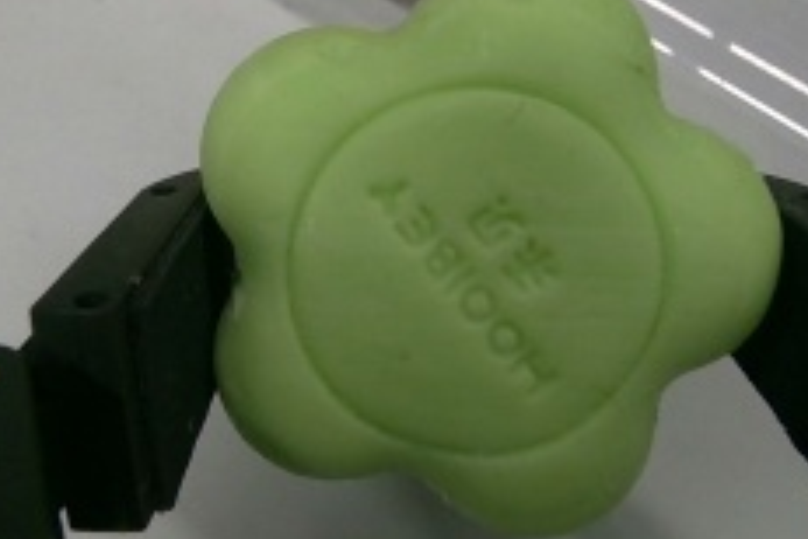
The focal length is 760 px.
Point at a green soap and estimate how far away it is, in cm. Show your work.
Location: (501, 236)
Edges: (297, 35), (632, 479)
Apparent size = √((632 − 297)² + (479 − 35)²) = 556 px
Real size ≈ 5.6 cm
Depth = focal length × real size / apparent size = 760 × 5.6 / 556 = 7.7 cm
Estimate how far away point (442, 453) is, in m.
0.075
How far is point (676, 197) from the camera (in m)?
0.074
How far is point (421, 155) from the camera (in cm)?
7.2
